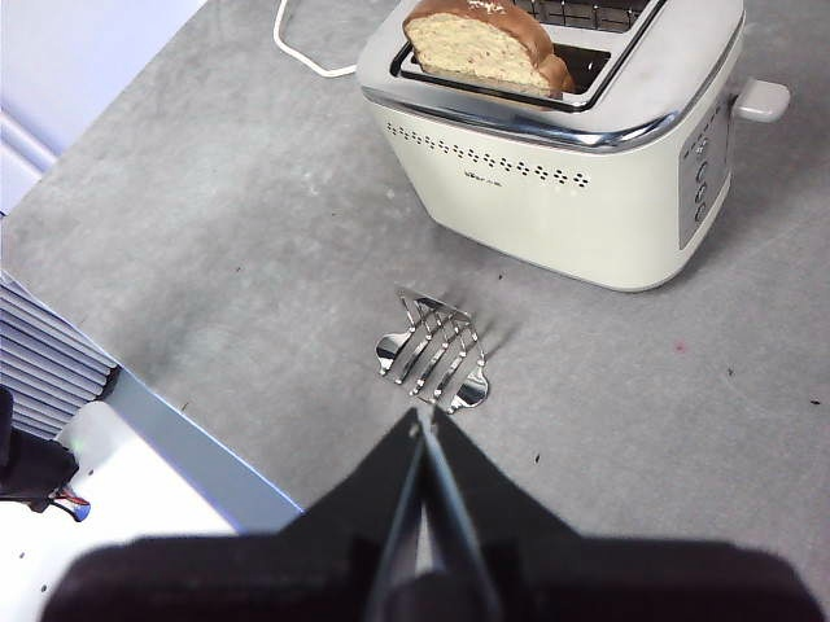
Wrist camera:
### Range to the toaster? Round it. Reply in plain English.
About 0.35 m.

### Looking at the wrist camera feed, what's the up/down separation between the bread and the gripper's pointing line? Round it. Reply in plain English.
Should be 0.09 m up.

### pointing at the toaster: required horizontal and vertical move
Round it. Reply in plain English.
Just 0.10 m to the right and 0.02 m up.

### Compared with the jaws, is the bread on the left or the right? Reply in plain English.
I'm going with right.

